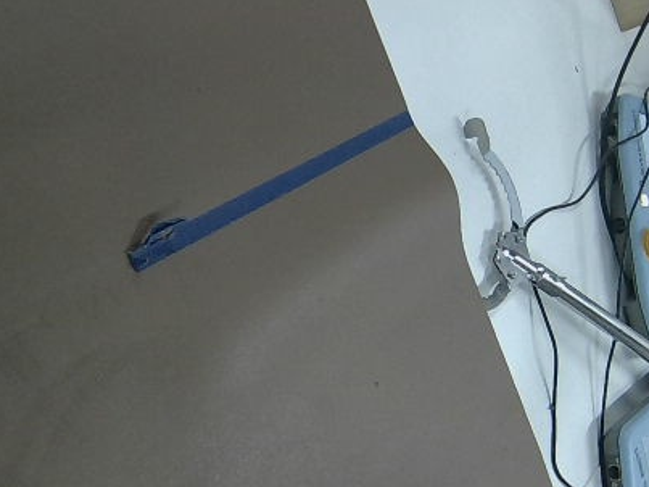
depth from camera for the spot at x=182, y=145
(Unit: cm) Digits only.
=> 34.3
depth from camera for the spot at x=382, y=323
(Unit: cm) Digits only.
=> 41.7
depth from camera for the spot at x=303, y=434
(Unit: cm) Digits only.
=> 36.4
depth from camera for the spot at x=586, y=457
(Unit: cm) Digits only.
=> 74.3
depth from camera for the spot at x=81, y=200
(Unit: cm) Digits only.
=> 30.2
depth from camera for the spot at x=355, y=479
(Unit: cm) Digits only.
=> 38.3
